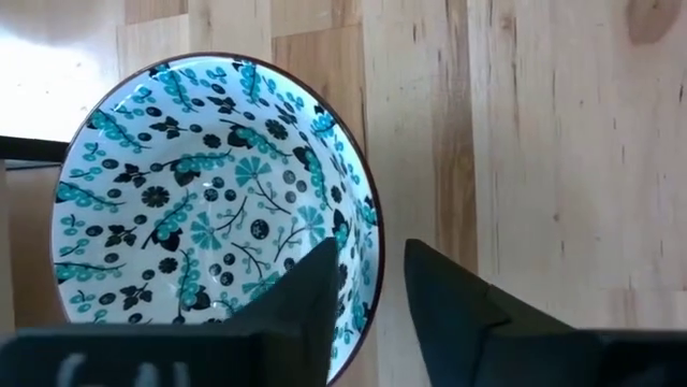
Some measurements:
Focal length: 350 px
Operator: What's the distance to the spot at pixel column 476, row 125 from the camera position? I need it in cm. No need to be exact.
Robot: about 14 cm
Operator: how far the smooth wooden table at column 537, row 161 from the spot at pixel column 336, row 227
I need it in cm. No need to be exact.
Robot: about 8 cm
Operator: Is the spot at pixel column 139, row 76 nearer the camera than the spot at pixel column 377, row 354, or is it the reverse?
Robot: the spot at pixel column 139, row 76
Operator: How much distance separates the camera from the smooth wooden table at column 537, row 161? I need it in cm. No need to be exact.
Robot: about 13 cm
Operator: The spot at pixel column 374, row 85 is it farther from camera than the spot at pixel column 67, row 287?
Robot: yes
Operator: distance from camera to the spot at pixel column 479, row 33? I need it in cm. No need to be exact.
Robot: about 14 cm
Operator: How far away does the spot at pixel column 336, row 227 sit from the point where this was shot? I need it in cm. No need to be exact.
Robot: about 13 cm
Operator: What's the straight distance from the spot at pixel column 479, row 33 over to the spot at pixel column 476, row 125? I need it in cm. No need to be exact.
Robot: about 4 cm
